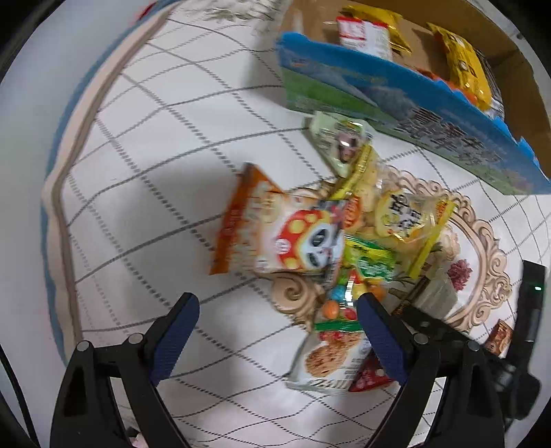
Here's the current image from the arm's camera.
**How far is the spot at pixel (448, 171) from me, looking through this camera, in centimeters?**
17 centimeters

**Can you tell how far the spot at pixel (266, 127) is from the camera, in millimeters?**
164 millimeters

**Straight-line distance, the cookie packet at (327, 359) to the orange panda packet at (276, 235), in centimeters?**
12 centimeters

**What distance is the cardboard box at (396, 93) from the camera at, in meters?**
0.11 meters

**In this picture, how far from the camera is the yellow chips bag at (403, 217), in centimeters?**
16 centimeters

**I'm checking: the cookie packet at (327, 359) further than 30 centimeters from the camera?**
no

